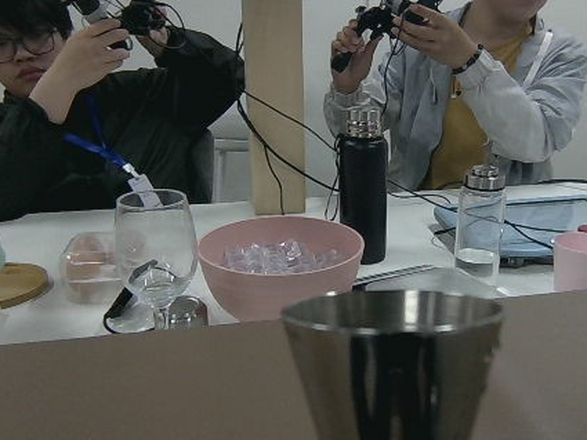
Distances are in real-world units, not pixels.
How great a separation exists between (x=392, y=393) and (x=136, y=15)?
1.076 metres

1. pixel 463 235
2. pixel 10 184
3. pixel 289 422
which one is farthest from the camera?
pixel 10 184

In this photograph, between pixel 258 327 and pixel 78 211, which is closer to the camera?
pixel 258 327

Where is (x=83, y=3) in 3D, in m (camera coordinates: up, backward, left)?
(0.351, -1.066, 0.338)

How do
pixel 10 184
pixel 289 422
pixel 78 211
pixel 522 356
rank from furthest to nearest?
pixel 78 211 → pixel 10 184 → pixel 522 356 → pixel 289 422

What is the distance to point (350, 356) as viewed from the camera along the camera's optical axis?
4.75 inches

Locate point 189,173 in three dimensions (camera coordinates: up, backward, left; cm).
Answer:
(10.4, -144.3, 22.7)

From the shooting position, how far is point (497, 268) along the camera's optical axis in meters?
0.830

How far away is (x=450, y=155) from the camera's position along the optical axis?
145.7cm

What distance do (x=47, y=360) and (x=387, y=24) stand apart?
843mm

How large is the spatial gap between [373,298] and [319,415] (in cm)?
3.8

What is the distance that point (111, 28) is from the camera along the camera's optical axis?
42.07 inches

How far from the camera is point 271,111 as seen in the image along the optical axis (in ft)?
3.610

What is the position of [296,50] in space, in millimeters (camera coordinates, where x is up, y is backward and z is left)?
(287, -1083, -5)

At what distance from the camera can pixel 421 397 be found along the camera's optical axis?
0.391 feet

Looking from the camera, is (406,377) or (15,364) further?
(15,364)

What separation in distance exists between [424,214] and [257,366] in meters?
0.719

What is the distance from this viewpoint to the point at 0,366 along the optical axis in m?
0.506

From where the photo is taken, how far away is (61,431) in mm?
430

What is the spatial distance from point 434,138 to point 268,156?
49.8 cm

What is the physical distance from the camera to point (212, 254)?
779 millimetres

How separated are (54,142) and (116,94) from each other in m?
0.294

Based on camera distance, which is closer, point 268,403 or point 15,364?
point 268,403
